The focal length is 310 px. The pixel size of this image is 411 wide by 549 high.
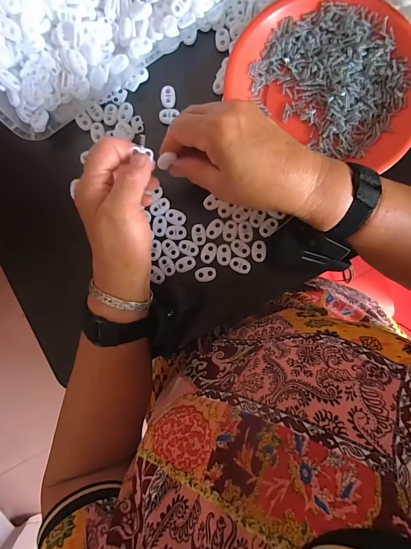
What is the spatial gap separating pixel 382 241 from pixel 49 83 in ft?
1.147

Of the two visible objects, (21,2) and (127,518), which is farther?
(21,2)

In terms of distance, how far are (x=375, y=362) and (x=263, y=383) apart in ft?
0.272

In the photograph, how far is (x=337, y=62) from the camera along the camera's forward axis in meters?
0.313

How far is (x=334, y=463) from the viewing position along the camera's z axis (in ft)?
0.622

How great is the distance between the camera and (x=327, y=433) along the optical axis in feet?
0.661

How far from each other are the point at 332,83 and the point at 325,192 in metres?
0.159

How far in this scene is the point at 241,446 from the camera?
0.215 metres

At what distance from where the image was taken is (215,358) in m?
0.316

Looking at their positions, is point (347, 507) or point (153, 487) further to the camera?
point (153, 487)

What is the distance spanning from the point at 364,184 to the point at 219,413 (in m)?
0.212

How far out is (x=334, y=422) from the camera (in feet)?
0.666

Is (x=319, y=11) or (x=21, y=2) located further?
(x=319, y=11)

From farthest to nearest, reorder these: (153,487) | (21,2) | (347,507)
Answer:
(21,2), (153,487), (347,507)

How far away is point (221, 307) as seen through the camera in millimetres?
397

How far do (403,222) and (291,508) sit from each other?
0.225 meters

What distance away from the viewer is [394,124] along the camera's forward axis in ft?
1.016

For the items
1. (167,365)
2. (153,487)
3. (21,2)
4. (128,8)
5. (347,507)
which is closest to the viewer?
(347,507)

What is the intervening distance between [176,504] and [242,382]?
9.4 centimetres

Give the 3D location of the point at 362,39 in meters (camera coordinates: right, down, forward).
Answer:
(0.157, -0.235, 0.308)

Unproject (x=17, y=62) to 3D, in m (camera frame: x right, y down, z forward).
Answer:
(-0.183, -0.206, 0.298)

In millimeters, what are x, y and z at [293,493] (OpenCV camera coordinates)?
(54, 135, 190)

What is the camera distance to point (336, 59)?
0.313 metres
